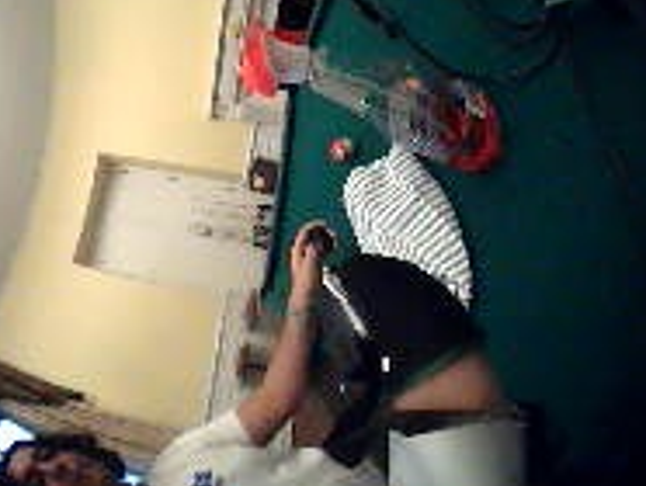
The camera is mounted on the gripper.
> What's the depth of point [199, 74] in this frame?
2.36 metres
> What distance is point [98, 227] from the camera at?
2.52 metres
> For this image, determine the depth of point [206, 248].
2.92 metres
